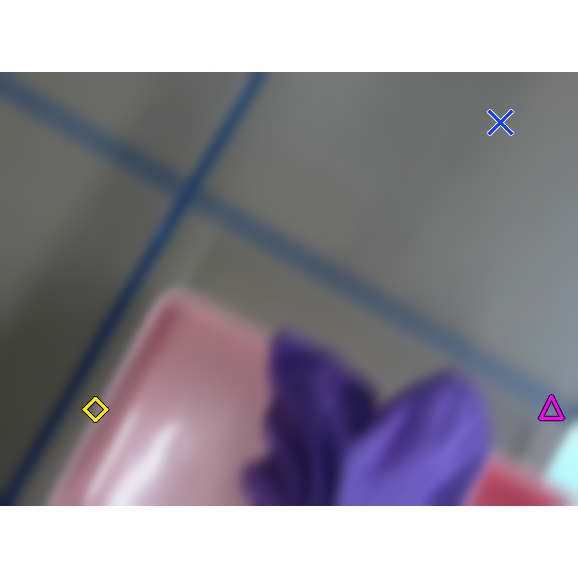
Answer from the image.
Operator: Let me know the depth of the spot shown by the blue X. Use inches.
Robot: 17.6 inches.
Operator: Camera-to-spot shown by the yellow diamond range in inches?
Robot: 16.3 inches.
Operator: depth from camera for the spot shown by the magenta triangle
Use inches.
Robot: 17.8 inches.
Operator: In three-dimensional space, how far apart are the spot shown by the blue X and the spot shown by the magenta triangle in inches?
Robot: 10.3 inches.
